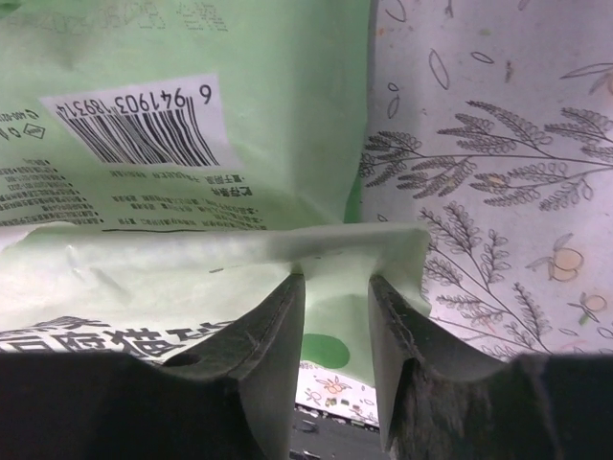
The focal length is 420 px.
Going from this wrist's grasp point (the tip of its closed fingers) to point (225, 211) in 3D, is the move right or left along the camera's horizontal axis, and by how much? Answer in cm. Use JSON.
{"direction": "left", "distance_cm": 4.0}

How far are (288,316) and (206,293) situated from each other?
6.7cm

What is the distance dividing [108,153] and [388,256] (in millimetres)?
108

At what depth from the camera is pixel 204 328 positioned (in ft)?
0.573

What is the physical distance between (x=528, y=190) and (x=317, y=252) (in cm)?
7.5

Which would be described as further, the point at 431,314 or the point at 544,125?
the point at 431,314

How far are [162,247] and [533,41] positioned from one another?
0.455 feet

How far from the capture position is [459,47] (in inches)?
5.04

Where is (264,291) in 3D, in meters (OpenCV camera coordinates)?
(-0.015, 0.023, 0.157)

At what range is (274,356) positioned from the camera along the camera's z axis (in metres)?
0.086

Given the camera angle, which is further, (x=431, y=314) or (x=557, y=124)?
(x=431, y=314)

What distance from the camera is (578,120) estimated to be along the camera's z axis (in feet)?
0.398

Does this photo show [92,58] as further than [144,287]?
No

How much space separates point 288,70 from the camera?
0.116 m

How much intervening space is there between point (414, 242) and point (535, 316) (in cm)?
6.4

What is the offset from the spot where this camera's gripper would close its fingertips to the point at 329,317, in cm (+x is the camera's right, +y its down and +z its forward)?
(-0.2, 1.3, 0.7)

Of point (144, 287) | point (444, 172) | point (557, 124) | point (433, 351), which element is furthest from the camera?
point (144, 287)

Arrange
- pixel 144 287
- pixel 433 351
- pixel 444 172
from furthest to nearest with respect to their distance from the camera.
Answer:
pixel 144 287 > pixel 444 172 > pixel 433 351

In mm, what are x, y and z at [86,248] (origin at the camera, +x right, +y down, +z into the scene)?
(-80, 7, 157)

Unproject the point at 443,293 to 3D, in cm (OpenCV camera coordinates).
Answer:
(5.7, 2.6, 16.6)

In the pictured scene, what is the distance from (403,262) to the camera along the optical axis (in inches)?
5.35

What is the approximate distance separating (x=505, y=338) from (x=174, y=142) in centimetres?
14.5

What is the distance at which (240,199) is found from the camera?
5.70 inches

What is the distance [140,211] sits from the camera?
0.183 metres

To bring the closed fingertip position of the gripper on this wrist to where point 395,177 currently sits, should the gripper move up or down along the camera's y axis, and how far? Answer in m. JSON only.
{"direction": "up", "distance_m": 0.040}

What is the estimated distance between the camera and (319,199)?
0.452ft

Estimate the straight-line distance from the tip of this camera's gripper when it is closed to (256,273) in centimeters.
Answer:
2.9
